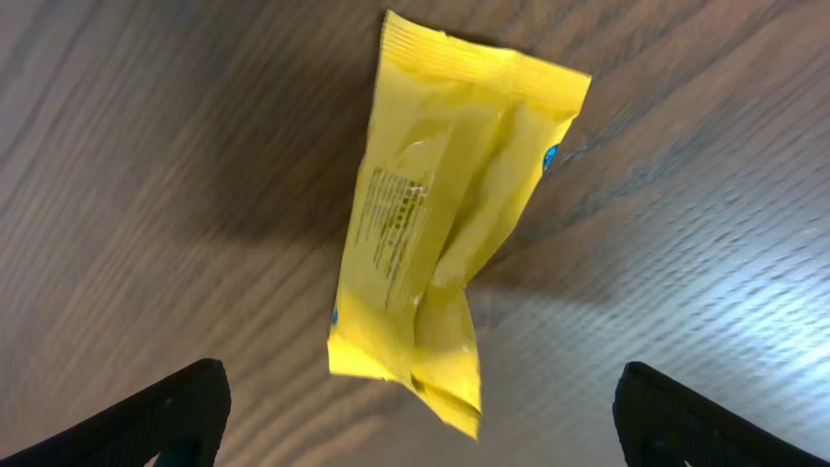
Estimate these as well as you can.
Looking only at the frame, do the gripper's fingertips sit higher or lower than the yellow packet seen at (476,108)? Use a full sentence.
The gripper's fingertips are lower in the frame.
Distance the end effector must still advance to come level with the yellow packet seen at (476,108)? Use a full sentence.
For the fingertips to be even with the yellow packet seen at (476,108), the arm must advance 5.9 cm.
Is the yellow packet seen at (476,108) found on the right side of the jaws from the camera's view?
yes
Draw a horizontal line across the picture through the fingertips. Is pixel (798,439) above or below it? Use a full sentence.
In the picture, pixel (798,439) is below the fingertips.
